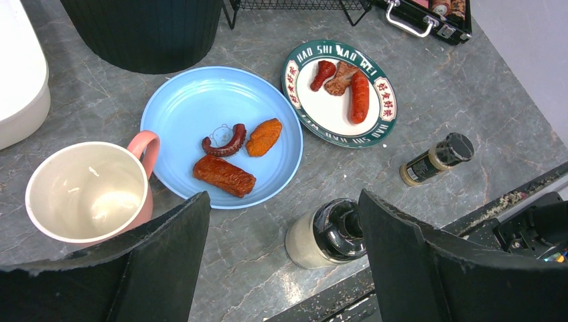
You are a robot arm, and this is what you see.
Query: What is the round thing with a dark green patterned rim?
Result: A plate with food on it.
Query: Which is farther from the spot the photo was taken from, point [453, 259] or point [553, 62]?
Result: point [553, 62]
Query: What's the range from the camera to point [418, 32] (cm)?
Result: 59.9
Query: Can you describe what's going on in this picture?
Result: A grey countertop is seen from above, with two plates of what look like sausages and pieces of meat, a mug and a couple of jars with dark lids. A large dark container and part of a white one sit near the upper left. Dark gripper fingers reach in from the bottom edge.
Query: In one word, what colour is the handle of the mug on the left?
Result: Pink
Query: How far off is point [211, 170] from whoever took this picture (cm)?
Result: 34.2
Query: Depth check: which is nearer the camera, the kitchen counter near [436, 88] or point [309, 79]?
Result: point [309, 79]
